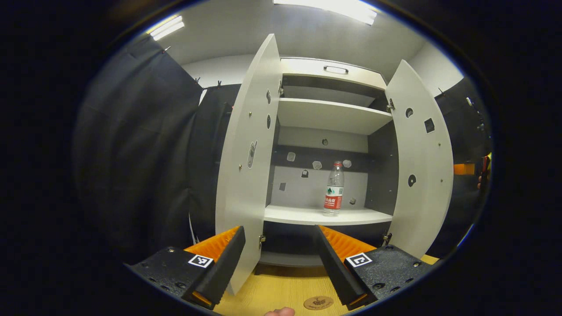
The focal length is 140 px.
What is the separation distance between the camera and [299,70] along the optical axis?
0.47 meters

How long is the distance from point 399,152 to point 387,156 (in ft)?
0.33

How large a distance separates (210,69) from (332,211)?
225.7 centimetres

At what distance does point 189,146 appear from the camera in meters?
0.85

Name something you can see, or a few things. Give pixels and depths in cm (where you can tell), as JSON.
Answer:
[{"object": "table", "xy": [276, 289]}, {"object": "cabinet", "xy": [327, 116], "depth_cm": 54.9}, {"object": "bottle", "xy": [333, 188], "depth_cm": 44.1}]

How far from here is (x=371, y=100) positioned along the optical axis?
546 mm

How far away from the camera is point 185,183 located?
77.8 cm

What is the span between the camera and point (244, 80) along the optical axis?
7.69 inches

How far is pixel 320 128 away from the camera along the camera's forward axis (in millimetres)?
697

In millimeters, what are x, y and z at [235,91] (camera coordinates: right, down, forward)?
(-363, -622, 972)

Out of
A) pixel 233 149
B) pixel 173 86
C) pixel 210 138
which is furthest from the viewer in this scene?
pixel 210 138

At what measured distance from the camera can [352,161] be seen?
0.65 m

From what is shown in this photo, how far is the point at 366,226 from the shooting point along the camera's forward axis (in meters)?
0.50

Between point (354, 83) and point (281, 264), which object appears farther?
point (354, 83)

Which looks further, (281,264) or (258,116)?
(281,264)

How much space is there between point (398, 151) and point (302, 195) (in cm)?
48.8

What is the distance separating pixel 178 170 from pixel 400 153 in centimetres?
114.6

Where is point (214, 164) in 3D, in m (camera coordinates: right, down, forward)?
(-0.471, 0.037, 0.917)
